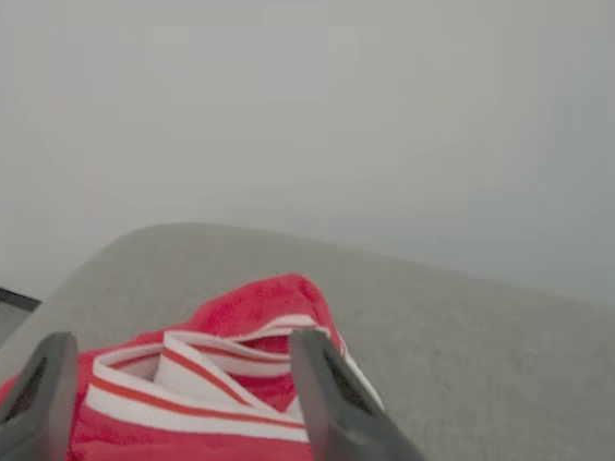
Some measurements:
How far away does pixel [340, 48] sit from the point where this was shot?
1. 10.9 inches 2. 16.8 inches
2. 16.8 inches

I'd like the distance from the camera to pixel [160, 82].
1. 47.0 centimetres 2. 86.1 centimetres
1. 47.0 centimetres

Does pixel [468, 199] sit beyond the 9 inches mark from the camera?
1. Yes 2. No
1. Yes

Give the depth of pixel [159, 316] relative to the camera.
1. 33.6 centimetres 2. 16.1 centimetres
1. 33.6 centimetres

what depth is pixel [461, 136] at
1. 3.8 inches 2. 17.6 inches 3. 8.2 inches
2. 17.6 inches

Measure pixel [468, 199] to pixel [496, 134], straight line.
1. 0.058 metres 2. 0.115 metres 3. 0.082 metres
1. 0.058 metres

